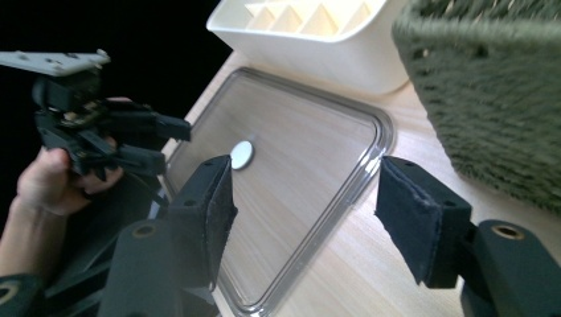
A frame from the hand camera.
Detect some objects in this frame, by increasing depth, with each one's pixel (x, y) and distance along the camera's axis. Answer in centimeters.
green woven basket: [486, 74], 9.2 cm
white plastic bin: [344, 42], 19.2 cm
clear plastic tray: [316, 151], 26.2 cm
white round disc: [241, 155], 32.6 cm

